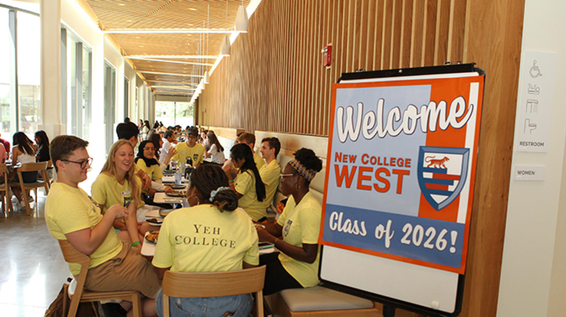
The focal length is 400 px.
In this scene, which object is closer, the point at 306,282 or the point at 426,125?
the point at 426,125

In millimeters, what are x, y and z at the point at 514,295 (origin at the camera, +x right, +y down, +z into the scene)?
(1235, 734, 2160)

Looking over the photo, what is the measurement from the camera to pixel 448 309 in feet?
6.08

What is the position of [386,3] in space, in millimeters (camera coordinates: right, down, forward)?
(827, -1242, 3232)

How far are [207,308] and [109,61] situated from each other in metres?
16.4

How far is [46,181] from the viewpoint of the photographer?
6988 mm

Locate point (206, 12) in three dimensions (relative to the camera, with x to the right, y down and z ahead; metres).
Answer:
(-1.87, -3.58, 9.88)

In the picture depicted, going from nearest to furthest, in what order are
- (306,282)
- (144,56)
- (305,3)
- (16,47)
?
1. (306,282)
2. (305,3)
3. (16,47)
4. (144,56)

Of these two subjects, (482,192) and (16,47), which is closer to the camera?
(482,192)

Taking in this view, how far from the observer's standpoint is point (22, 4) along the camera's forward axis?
840 centimetres

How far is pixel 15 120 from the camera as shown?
8992 millimetres

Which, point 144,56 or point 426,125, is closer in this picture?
point 426,125

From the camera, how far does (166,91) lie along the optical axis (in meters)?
40.3

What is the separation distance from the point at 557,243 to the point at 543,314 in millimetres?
396

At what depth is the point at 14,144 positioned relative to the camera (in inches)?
272

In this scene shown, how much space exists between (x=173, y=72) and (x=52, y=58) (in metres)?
15.8

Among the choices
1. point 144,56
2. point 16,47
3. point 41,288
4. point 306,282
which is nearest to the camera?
point 306,282

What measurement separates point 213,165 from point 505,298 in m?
1.78

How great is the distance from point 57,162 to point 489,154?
249cm

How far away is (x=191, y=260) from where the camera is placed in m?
2.09

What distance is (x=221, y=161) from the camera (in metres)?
8.57

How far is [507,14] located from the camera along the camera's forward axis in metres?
2.05

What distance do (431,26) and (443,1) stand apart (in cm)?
18
